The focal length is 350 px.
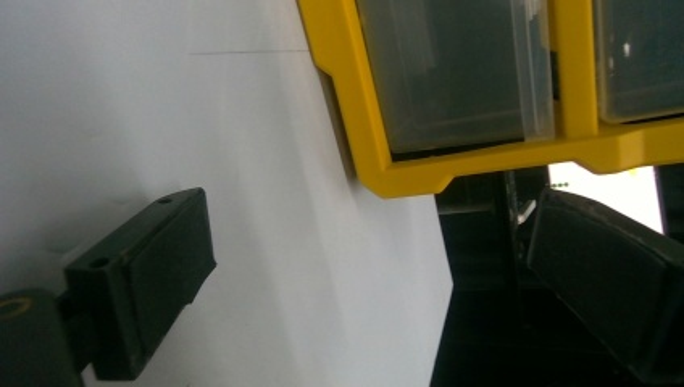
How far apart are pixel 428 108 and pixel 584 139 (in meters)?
0.069

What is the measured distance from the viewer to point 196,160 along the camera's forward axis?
109mm

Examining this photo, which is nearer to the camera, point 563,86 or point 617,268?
point 617,268

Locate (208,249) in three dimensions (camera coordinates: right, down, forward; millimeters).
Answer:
(-33, 14, 88)

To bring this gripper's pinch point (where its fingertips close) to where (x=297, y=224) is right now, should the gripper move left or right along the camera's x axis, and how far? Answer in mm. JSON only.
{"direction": "left", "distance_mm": 28}

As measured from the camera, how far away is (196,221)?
8.1cm

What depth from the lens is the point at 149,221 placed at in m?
0.069

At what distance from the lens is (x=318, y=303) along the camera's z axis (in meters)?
0.163

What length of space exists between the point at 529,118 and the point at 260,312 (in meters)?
0.137

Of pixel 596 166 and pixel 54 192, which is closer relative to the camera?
pixel 54 192

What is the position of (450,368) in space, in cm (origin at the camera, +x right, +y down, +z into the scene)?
(32.4, 51.0, 102.0)

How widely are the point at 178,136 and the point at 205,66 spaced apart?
1.10 inches

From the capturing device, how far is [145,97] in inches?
3.78

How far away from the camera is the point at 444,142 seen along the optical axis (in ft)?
0.582

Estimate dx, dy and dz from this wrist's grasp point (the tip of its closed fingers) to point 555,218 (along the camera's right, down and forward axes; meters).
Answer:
(0.046, -0.002, -0.023)

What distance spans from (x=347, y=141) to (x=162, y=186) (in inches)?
4.85

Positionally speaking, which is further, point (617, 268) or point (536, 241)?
point (536, 241)

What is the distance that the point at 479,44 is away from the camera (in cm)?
15.4

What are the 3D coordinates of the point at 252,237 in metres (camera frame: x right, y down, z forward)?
(-0.032, 0.016, 0.128)

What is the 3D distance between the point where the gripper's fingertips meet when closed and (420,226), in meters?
0.226

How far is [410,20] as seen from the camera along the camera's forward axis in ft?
0.535

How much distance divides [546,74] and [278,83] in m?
0.113

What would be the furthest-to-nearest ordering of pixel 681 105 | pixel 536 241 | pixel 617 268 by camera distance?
pixel 681 105 > pixel 536 241 > pixel 617 268

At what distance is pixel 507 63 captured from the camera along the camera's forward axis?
5.95 inches

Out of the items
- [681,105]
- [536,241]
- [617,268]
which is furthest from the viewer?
[681,105]

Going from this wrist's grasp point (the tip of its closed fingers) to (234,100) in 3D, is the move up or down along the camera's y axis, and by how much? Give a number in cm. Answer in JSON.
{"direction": "up", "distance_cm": 4.2}
